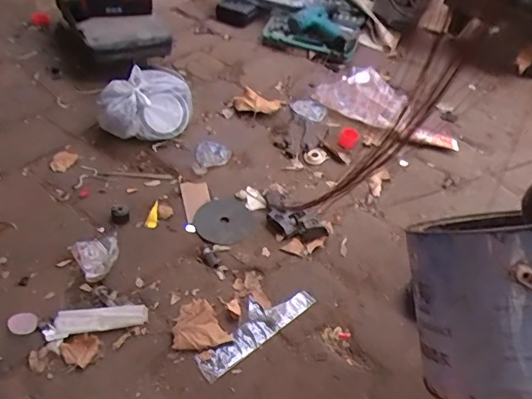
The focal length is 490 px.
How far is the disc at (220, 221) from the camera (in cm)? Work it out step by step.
Endpoints: (192, 222), (256, 221)
Real size ~ 10.7 cm
Size in the image = sqrt((256 - 192)**2 + (222 - 221)**2) = 64 px
Distance from the camera = focal length * real size / size in the image = 490 * 10.7 / 64 = 81.9 cm
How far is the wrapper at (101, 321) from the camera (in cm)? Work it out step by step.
Endpoints: (41, 329), (148, 309)
Real size ~ 14.6 cm
Size in the image = sqrt((148 - 41)**2 + (329 - 309)**2) = 109 px
Distance from the camera = focal length * real size / size in the image = 490 * 14.6 / 109 = 65.6 cm
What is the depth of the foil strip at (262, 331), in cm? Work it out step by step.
Endpoints: (201, 372), (304, 290)
Real size ~ 18.6 cm
Size in the image = sqrt((304 - 201)**2 + (372 - 290)**2) = 132 px
Distance from the camera = focal length * real size / size in the image = 490 * 18.6 / 132 = 69.0 cm
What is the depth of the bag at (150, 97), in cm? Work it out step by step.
Endpoints: (96, 102), (192, 102)
Real size ~ 18.3 cm
Size in the image = 192 - 96 = 96 px
Distance from the camera = focal length * real size / size in the image = 490 * 18.3 / 96 = 93.4 cm
